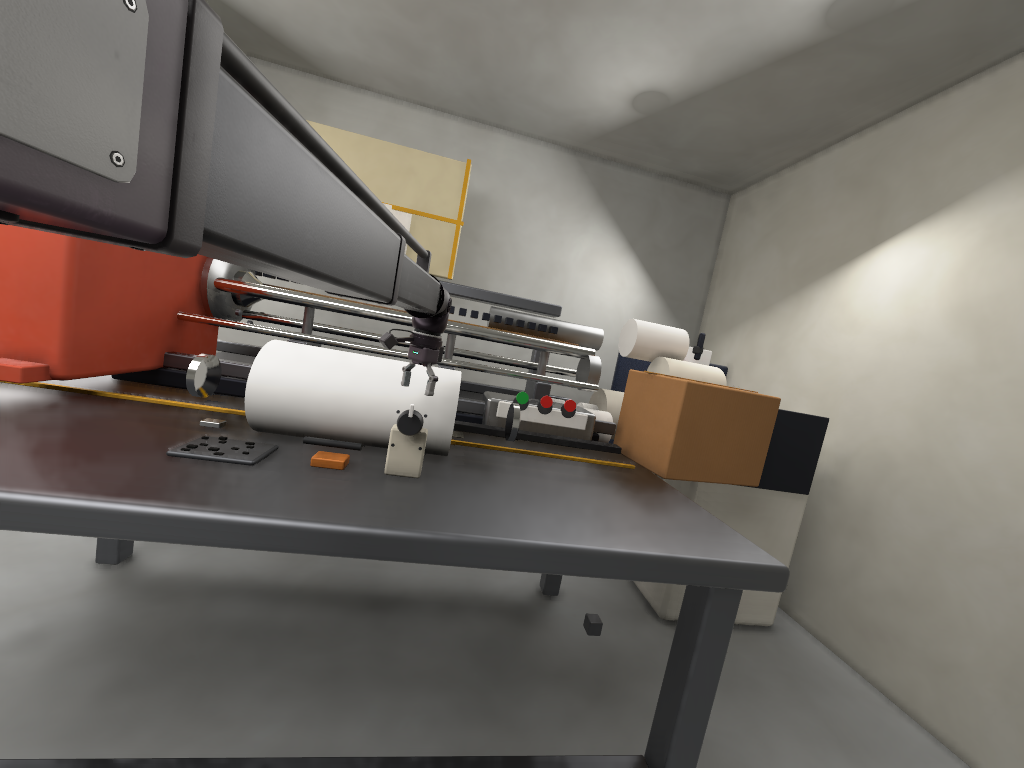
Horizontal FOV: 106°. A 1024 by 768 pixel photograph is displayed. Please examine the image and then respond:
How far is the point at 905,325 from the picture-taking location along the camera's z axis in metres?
1.707

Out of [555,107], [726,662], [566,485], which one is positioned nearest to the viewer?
[566,485]

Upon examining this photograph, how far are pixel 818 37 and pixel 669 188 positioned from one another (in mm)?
1358

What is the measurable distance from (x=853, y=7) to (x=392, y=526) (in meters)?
2.341

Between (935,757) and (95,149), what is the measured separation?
2403 millimetres

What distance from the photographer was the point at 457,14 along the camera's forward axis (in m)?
1.794

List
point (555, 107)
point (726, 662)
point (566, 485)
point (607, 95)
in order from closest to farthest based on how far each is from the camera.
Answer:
1. point (566, 485)
2. point (726, 662)
3. point (607, 95)
4. point (555, 107)

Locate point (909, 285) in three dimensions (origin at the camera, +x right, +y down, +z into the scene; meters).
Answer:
(1.778, -0.441, 1.718)

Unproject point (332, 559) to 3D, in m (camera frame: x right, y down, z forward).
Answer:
(-0.826, 0.808, 1.768)

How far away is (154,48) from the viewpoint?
0.424 ft

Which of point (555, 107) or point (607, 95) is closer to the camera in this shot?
point (607, 95)

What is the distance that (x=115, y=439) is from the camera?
786 mm

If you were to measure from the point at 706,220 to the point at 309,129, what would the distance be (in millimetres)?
3379

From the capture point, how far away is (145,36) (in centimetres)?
12.5

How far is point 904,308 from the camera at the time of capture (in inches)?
67.80

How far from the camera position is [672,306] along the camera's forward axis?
3056mm

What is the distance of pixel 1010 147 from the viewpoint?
1.465m

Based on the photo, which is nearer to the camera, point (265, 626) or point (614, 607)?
point (265, 626)

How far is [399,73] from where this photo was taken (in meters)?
2.296

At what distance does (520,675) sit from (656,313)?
2575 mm

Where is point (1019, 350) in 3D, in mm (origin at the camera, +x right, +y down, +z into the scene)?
(1789, -118, 1354)

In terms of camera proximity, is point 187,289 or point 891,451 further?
point 891,451

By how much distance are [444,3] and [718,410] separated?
2.125 meters
